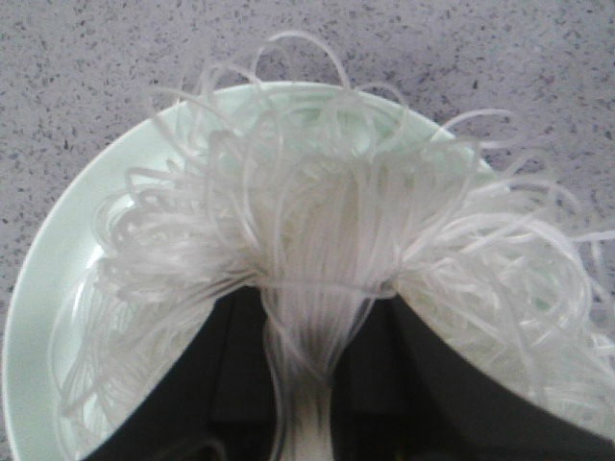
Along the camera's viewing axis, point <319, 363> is 4in out.
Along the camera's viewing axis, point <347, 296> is 4in out.
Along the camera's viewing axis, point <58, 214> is 6in out.
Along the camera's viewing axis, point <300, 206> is 5in out.
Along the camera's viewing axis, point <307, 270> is 4in out.
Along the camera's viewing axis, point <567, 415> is 6in out.
